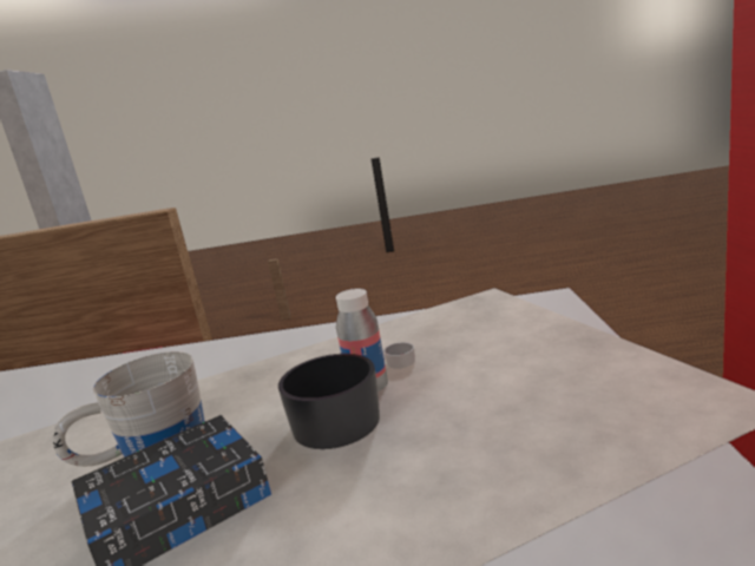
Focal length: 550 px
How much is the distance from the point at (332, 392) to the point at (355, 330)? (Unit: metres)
approx. 0.067 meters
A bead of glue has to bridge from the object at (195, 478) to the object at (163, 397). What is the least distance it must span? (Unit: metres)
approx. 0.009 meters
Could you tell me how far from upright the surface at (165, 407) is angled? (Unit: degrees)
approx. 4°
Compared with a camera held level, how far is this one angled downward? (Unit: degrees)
approx. 17°
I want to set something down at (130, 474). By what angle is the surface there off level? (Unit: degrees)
approx. 0°
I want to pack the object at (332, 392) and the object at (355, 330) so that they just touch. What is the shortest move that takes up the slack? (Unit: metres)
approx. 0.007 meters
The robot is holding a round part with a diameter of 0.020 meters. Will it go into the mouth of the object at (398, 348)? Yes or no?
yes
